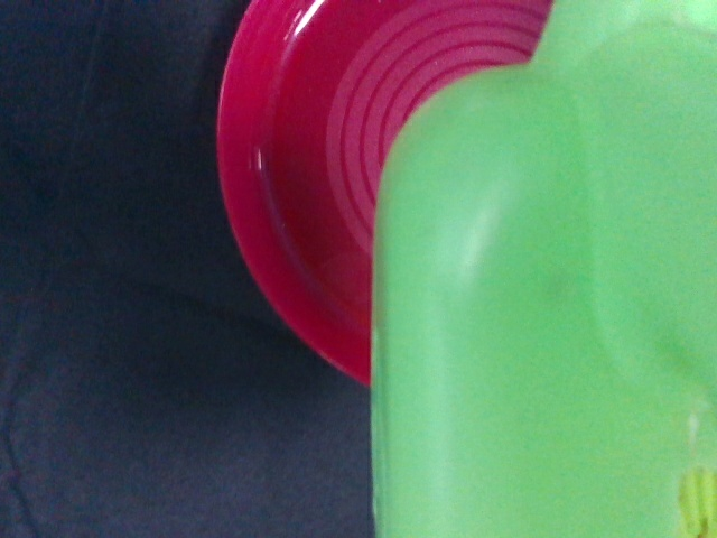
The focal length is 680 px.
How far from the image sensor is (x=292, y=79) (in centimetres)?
24.6

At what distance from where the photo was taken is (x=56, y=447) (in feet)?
0.84

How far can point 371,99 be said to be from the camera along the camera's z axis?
248 millimetres

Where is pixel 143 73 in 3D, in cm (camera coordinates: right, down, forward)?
(-7.9, -7.2, 25.3)

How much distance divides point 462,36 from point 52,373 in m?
0.20

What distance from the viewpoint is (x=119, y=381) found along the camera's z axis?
254 mm

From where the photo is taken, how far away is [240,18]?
0.25 m

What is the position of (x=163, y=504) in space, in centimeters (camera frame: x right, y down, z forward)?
(-7.3, 8.7, 25.4)

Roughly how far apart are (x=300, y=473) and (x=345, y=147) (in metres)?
0.12

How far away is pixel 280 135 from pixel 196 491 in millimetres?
135

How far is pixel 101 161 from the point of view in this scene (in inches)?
9.99

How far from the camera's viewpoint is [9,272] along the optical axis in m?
0.26

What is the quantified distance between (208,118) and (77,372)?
10.6 cm

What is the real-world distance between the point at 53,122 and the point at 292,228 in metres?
0.10

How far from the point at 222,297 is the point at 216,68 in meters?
0.08

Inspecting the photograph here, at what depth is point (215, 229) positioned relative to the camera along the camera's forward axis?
0.829ft

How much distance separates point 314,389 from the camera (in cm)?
25.2

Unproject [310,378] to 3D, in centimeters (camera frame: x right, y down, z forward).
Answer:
(-1.8, 4.0, 25.2)
